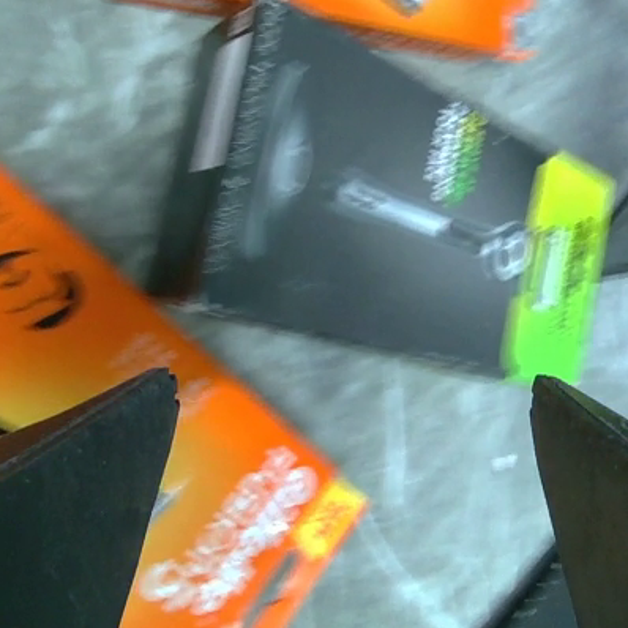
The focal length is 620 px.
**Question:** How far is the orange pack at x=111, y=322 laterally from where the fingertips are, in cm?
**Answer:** Left by 7.5 cm.

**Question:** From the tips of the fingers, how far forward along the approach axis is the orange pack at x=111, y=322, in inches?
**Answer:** 1.3 in.

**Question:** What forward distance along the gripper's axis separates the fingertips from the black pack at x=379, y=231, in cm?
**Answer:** 7.4 cm.

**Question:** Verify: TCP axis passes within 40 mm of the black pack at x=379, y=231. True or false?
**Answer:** True.

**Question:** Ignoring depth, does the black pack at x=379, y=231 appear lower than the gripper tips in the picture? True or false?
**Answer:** False.

